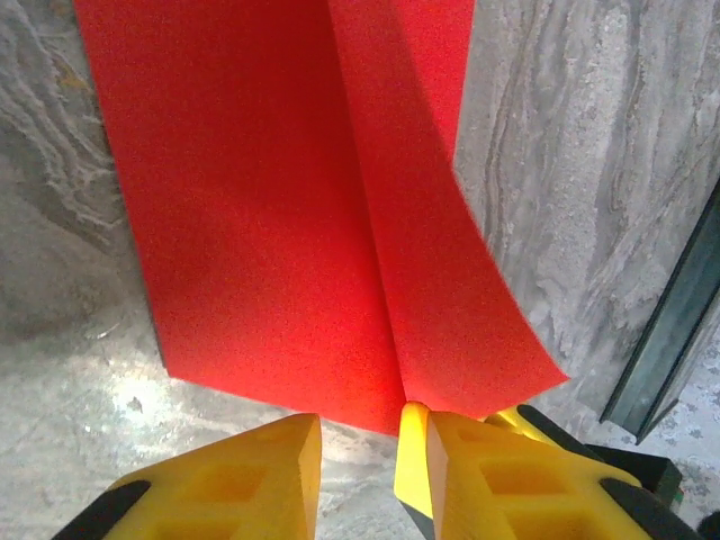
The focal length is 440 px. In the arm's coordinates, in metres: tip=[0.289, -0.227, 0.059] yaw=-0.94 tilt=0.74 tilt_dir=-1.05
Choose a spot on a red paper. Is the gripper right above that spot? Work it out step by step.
Red paper: at (270, 203)
Going straight down, the gripper lands at: (265, 341)
Offset right in the image ~ 0.005 m
Offset up in the image ~ 0.039 m
Image right, in the arm's axes = (cos(yaw), sin(yaw)) = (cos(-0.94), sin(-0.94)) = (0.590, -0.808)
Image up, in the arm's axes = (-sin(yaw), cos(yaw)) = (0.808, 0.590)
Move = offset right * image right + offset up * image up = 0.005 * (0.590, -0.808) + 0.039 * (0.808, 0.590) = (0.034, 0.019) m
New position = tip + move = (0.289, -0.227) + (0.034, 0.019) = (0.323, -0.208) m
Length of the move = sqrt(0.034**2 + 0.019**2) = 0.039 m
Lined up (within 0.02 m)? 0.039 >= 0.02, so no
